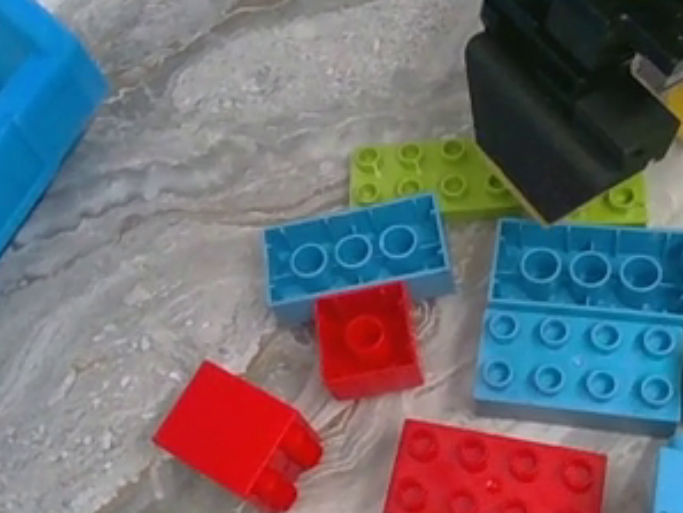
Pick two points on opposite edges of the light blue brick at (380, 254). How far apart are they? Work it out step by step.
Physical span: about 6.3 cm
Edge pixels: (268, 277), (444, 242)
Span in pixels = sqrt((444 - 268)^2 + (277 - 242)^2) = 179 px
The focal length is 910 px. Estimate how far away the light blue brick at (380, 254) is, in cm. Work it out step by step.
Distance from the camera = focal length * physical span / span in pixels = 910 * 6.3 / 179 = 32.0 cm
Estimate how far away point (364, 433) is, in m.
0.309
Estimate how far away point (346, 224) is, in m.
0.324
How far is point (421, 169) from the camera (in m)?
0.341
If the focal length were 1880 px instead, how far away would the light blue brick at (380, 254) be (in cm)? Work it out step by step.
Distance from the camera = focal length * physical span / span in pixels = 1880 * 6.3 / 179 = 66.2 cm
